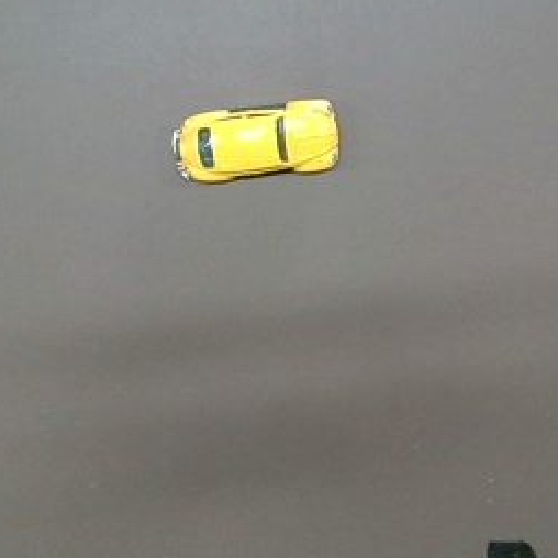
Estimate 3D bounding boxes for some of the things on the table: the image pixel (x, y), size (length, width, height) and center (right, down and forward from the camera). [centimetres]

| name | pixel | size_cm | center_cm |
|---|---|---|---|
| yellow toy car | [302, 137] | [10.9, 4.6, 2.5] | [-1.5, -9.1, 56.4] |

